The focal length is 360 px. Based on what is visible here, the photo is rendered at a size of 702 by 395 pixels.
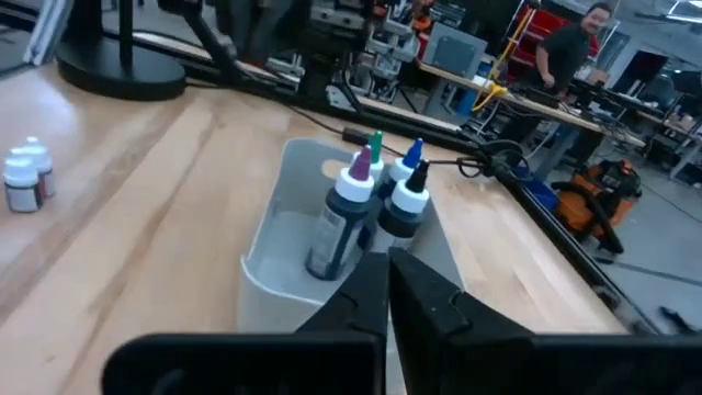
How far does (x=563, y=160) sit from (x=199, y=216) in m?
3.879

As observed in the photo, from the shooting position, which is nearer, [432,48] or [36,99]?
[36,99]

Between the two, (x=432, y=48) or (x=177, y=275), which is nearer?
(x=177, y=275)

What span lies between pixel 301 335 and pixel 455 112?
364.4 centimetres

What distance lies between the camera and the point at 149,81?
1.524ft

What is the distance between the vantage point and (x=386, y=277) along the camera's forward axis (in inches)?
3.30

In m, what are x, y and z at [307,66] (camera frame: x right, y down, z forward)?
(-0.078, -0.228, 0.609)

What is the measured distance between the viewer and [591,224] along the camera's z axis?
2472 mm

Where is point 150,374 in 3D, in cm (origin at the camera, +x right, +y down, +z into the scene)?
(-2.1, 1.8, 3.7)

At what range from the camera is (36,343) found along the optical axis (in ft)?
0.645

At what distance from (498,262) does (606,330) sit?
12.5 cm

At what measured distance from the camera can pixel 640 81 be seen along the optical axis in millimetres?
3704

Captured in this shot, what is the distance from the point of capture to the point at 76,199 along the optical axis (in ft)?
0.958

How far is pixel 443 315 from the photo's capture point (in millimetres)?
65

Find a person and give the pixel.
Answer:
(570, 55)

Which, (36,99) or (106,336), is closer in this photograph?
(106,336)

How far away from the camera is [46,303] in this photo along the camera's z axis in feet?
0.708

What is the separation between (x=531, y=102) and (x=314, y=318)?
2.569 metres
